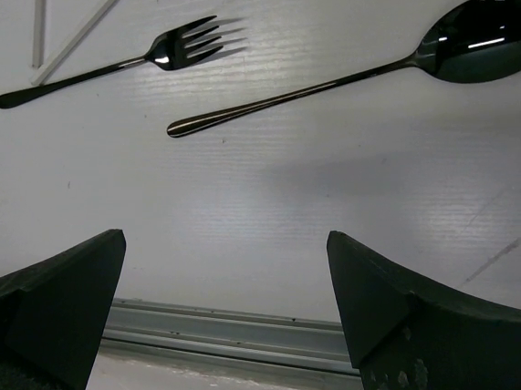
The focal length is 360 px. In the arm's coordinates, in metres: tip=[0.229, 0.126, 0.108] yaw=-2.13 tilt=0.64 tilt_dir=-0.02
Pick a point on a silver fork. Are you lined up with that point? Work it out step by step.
Silver fork: pixel (170, 52)
Where the gripper would land, going straight down: (282, 177)
Error right in the image: about -0.074 m
Error up in the image: about 0.078 m
Image right, in the arm's axes = (cos(yaw), sin(yaw)) = (cos(-2.13), sin(-2.13)) = (-0.531, -0.848)
Image up, in the arm's axes = (-sin(yaw), cos(yaw)) = (0.848, -0.531)
Move = error right * image right + error up * image up = -0.074 * (-0.531, -0.848) + 0.078 * (0.848, -0.531) = (0.105, 0.021) m
Goal = tip + move = (0.229, 0.126) + (0.105, 0.021) = (0.334, 0.147) m
Distance to move = sqrt(0.105^2 + 0.021^2) = 0.107 m
Lined up (within 0.02 m)? 0.107 >= 0.02, so no
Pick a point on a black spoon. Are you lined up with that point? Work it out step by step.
Black spoon: pixel (472, 46)
Where the gripper would land, going straight down: (282, 177)
Error right in the image: about 0.090 m
Error up in the image: about 0.078 m
Image right, in the arm's axes = (cos(yaw), sin(yaw)) = (cos(-2.13), sin(-2.13)) = (-0.531, -0.848)
Image up, in the arm's axes = (-sin(yaw), cos(yaw)) = (0.848, -0.531)
Move = error right * image right + error up * image up = 0.090 * (-0.531, -0.848) + 0.078 * (0.848, -0.531) = (0.018, -0.118) m
Goal = tip + move = (0.229, 0.126) + (0.018, -0.118) = (0.247, 0.008) m
Distance to move = sqrt(0.018^2 + (-0.118)^2) = 0.119 m
Lined up (within 0.02 m)? 0.119 >= 0.02, so no
